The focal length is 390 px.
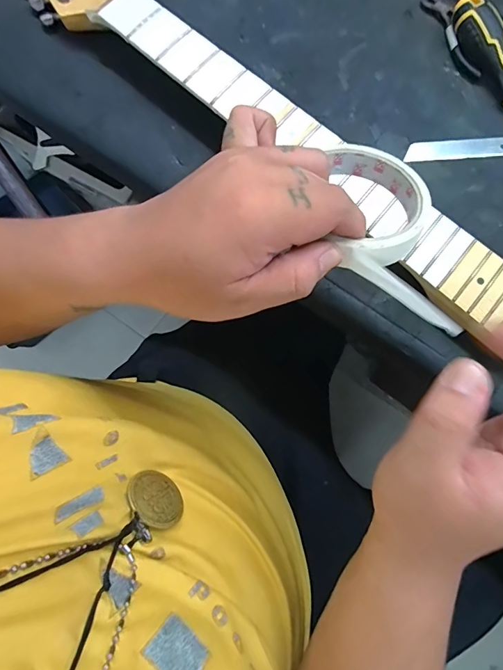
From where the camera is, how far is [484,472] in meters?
0.169

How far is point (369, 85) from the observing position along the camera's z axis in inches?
13.73

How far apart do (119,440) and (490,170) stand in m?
0.384

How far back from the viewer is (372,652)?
23.5 cm

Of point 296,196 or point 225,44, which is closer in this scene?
point 296,196

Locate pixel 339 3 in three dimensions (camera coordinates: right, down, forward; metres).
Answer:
(0.090, -0.334, 0.365)

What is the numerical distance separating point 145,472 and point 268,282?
0.601 feet

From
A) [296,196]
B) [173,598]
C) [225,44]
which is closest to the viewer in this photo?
[296,196]

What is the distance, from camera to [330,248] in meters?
0.206

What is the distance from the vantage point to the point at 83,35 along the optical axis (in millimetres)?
380

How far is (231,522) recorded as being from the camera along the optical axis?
1.050ft

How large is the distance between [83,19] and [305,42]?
20.6 centimetres

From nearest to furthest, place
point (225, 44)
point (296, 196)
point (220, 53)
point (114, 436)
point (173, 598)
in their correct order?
point (296, 196) < point (173, 598) < point (114, 436) < point (220, 53) < point (225, 44)

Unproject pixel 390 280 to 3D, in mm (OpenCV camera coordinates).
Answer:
(79, -31, 210)

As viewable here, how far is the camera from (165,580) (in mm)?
257

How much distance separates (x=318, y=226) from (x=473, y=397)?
10.6cm

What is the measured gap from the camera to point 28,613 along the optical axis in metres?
0.190

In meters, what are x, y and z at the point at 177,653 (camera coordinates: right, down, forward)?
(-0.037, 0.169, 0.224)

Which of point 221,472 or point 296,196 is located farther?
point 221,472

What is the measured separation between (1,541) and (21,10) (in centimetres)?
47.8

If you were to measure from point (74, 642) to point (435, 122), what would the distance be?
0.445 m

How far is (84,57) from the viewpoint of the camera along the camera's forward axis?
378 millimetres
